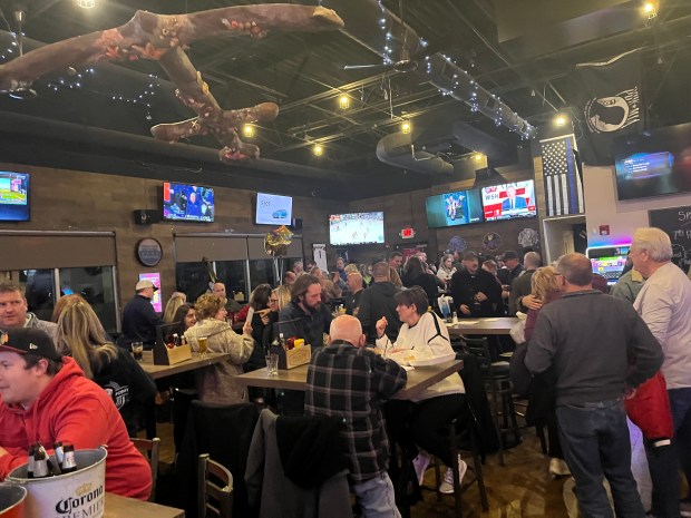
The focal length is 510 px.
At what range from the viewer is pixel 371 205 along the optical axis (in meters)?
13.8

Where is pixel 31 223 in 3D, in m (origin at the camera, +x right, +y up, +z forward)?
(-4.39, 0.50, 7.08)

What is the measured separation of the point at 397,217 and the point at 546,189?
14.6ft

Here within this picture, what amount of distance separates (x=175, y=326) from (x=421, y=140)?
6.19m

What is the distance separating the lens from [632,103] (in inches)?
234

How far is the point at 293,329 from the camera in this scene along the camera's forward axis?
4180mm

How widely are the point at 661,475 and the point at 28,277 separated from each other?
762 centimetres

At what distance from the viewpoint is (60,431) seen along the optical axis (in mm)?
1635

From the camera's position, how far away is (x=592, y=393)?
8.25ft

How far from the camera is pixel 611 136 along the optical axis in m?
6.09

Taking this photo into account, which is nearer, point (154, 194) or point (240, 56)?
point (240, 56)

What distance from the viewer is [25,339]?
1.75 metres

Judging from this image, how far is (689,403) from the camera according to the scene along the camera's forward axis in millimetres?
2787

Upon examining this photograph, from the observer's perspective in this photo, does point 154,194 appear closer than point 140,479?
No

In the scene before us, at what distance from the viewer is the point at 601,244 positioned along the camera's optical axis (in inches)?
250

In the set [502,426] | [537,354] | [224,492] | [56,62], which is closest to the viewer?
[224,492]

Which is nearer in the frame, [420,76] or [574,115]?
[420,76]

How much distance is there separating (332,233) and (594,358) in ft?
35.4

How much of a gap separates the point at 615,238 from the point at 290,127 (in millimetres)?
6613

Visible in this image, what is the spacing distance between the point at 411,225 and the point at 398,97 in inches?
186

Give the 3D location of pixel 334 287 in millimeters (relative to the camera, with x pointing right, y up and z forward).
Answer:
(-163, -445, 7762)

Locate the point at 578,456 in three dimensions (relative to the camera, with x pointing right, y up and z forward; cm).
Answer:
(117, -99, 254)

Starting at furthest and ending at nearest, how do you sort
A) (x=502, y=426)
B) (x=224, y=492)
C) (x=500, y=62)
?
(x=500, y=62) > (x=502, y=426) > (x=224, y=492)
